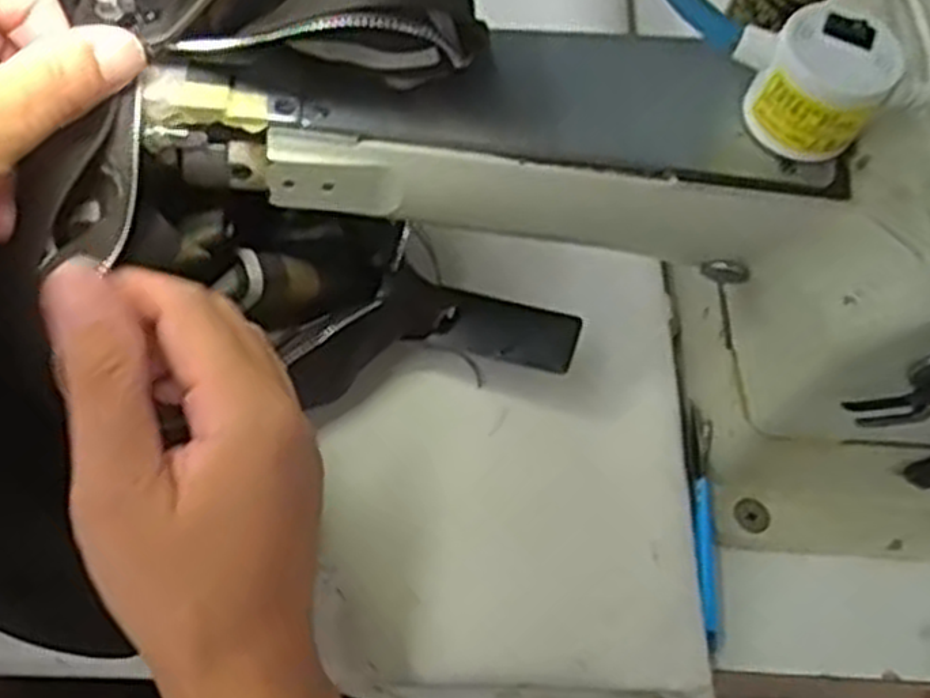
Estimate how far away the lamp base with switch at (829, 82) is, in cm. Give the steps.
Opposite edges: (734, 57), (904, 57)
Real size ~ 5.2 cm
Size in pixels = 904 - 734 = 170 px
Focal length ~ 1020 px
Distance = focal length * real size / size in pixels = 1020 * 5.2 / 170 = 31.2 cm
